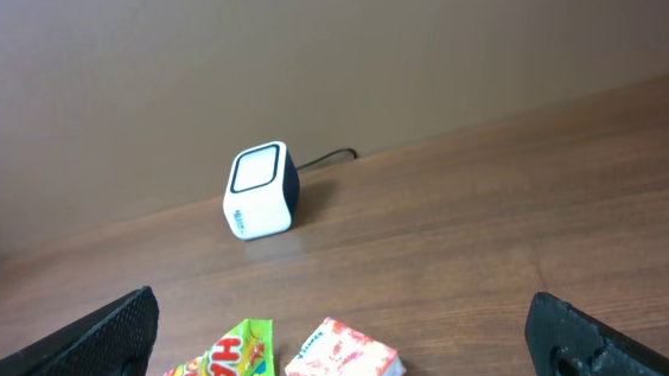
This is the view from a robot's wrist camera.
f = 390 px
Would moving the gripper 0.2 metres in its pointing direction leave it still before the white cube at [265, 183]? (Y/N) Y
I'm aiming for the white cube at [265, 183]: left or right from here? left
